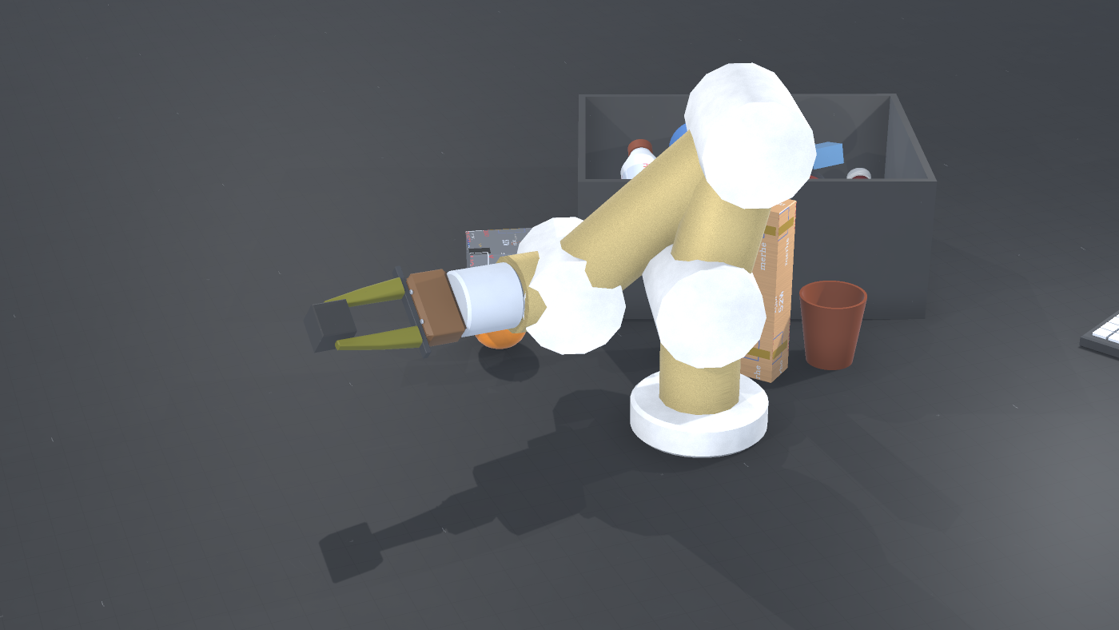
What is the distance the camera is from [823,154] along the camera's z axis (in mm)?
2217

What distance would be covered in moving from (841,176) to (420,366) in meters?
0.657

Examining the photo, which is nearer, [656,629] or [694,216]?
[656,629]

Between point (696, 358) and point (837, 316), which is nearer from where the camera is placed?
point (696, 358)

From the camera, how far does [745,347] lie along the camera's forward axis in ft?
5.913

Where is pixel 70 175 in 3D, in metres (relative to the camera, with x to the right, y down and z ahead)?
(-0.678, -0.193, 2.556)

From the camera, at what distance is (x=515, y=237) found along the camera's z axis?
7.182ft

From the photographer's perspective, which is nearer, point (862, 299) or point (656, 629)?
point (656, 629)

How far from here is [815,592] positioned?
64.12 inches

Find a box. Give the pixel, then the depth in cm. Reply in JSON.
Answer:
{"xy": [774, 294], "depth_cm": 194.0}

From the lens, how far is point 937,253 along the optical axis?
90.28 inches

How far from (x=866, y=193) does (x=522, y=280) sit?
0.431m

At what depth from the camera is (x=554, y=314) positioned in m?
1.895

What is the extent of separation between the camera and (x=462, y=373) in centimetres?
201.1

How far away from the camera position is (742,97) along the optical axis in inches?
67.28

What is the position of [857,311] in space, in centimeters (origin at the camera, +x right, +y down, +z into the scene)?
(32.0, -0.4, 197.9)

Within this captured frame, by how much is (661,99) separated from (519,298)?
1.762ft

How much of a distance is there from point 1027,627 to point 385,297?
69.8cm
